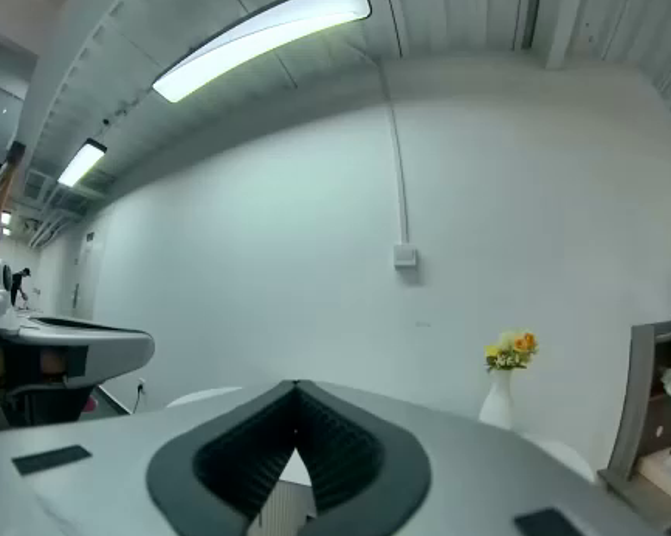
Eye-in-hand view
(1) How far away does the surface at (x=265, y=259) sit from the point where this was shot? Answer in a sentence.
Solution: The estimated depth of the surface at (x=265, y=259) from the camera is 45.8 in.
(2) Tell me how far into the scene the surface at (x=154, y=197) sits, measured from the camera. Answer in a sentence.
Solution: The camera sees the surface at (x=154, y=197) at a depth of 65.9 in.
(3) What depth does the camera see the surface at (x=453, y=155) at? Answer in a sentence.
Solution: The surface at (x=453, y=155) has a depth from the camera of 38.4 in.
